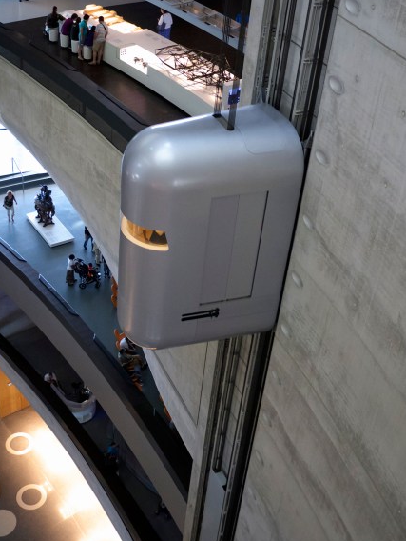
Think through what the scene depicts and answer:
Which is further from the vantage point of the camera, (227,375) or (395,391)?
(227,375)

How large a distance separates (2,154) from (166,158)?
15064mm

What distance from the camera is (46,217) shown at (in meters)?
17.8

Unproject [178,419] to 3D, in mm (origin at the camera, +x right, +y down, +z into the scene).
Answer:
(-378, 2225, 11523)

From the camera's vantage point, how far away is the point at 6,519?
18.1m

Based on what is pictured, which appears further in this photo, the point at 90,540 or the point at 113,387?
the point at 90,540

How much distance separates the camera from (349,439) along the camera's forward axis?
6806 mm

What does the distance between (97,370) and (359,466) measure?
8.31 meters

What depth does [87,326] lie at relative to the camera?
14.9 m

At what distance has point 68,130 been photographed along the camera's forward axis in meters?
12.4

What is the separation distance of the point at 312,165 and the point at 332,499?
3166 millimetres

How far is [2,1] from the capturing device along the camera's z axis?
15357 millimetres

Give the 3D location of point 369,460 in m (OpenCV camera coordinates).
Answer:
(1.39, 1.59, 6.59)

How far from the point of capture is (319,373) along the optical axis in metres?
7.06

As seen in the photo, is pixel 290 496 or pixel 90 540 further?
pixel 90 540

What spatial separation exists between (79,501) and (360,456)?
13.3 meters

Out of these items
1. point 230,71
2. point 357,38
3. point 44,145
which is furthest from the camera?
point 44,145

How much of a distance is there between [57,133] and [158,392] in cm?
503

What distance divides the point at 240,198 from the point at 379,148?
4.20 ft

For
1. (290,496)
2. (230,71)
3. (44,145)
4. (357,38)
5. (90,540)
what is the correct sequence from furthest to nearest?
(90,540) > (44,145) > (230,71) > (290,496) > (357,38)

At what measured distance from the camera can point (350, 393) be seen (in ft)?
21.7

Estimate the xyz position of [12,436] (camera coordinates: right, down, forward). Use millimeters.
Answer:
(-5094, 4440, 20293)

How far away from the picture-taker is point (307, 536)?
7977 mm
